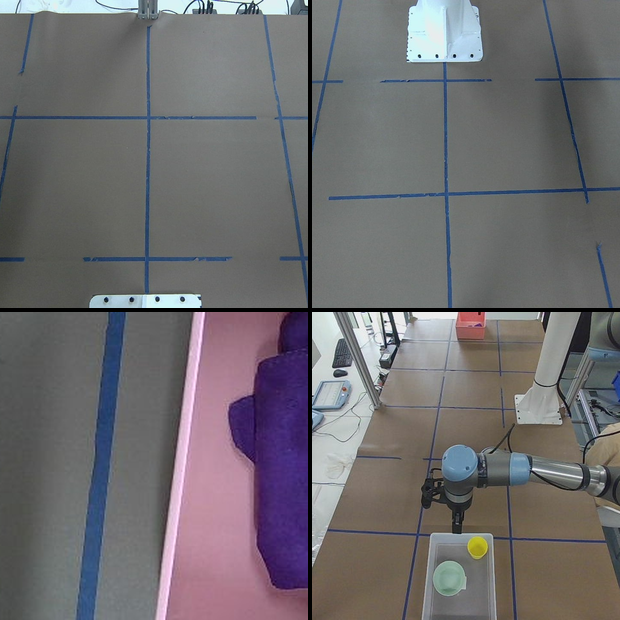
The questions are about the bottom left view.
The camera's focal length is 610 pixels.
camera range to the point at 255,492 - 35.6 centimeters
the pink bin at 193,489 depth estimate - 35.4 centimeters
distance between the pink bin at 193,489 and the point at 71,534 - 7.5 centimeters
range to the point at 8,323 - 33.9 centimeters
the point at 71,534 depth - 35.7 centimeters
